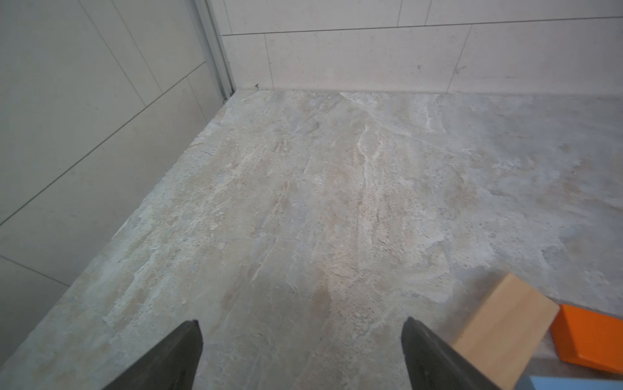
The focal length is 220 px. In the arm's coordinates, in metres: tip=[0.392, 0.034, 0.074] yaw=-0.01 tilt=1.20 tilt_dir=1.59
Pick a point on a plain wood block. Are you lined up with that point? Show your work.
Plain wood block: pixel (502, 334)
Going straight down, the gripper lands at: (312, 357)
Offset right in the picture ≈ 0.123 m
Offset up in the picture ≈ 0.008 m
Picture right, in the arm's axes = (cos(yaw), sin(yaw)) = (cos(-0.01), sin(-0.01)) = (1.000, -0.010)
Picture up, in the arm's axes = (-sin(yaw), cos(yaw)) = (0.010, 1.000)
Move = offset right * picture right + offset up * picture up = 0.123 * (1.000, -0.010) + 0.008 * (0.010, 1.000) = (0.123, 0.007) m
Target = tip + move = (0.392, 0.034) + (0.123, 0.007) = (0.515, 0.041) m
Length of the move = sqrt(0.123^2 + 0.007^2) = 0.123 m
Lined up (within 0.02 m)? 0.123 >= 0.02, so no
